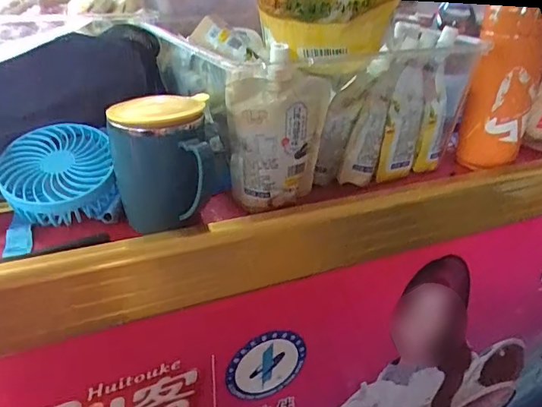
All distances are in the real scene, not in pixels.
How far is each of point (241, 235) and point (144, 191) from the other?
4.43 inches

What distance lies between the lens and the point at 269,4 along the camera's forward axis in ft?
1.551

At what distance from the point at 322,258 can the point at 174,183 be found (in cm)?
15.1

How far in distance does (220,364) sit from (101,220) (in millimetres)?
179

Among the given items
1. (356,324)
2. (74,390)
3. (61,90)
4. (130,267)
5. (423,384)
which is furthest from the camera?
(423,384)

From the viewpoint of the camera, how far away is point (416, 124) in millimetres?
500

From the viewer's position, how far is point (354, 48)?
1.521ft

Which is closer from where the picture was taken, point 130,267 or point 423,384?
point 130,267

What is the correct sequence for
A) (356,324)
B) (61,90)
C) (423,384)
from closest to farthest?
1. (61,90)
2. (356,324)
3. (423,384)

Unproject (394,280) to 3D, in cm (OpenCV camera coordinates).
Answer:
(13.3, 8.3, 51.6)

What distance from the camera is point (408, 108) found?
1.572ft

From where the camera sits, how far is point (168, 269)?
1.216 feet

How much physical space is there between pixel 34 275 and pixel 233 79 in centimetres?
21.3

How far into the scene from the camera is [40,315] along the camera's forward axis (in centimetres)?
34.3

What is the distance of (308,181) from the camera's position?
47.0cm

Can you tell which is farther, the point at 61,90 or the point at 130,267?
the point at 61,90

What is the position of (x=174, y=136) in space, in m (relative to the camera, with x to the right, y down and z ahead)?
(-0.076, -0.053, 0.376)

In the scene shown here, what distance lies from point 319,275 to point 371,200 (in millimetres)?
86

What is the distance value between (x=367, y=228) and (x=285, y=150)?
0.108 m

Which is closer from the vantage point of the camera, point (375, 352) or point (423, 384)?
point (375, 352)

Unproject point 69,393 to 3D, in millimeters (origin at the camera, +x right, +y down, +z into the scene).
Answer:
(-170, 160, 403)

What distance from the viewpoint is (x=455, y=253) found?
0.533 meters

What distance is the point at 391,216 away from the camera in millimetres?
459
